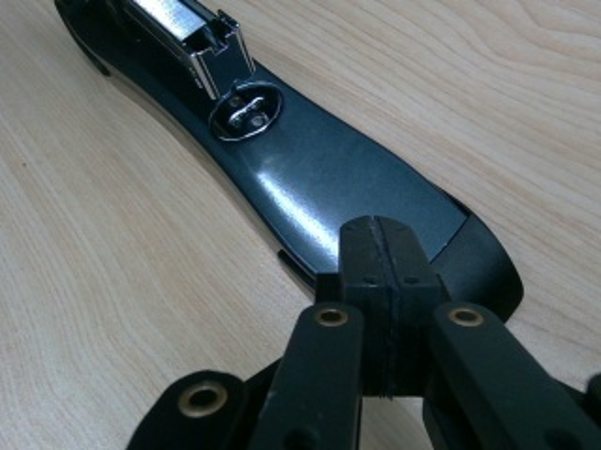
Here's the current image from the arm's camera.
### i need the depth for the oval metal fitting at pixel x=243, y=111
~149 mm

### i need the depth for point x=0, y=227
~169 mm

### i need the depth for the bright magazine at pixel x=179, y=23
~136 mm

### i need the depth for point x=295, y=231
~126 mm

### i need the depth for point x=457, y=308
~67 mm

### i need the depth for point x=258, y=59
~187 mm

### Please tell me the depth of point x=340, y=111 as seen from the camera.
~163 mm

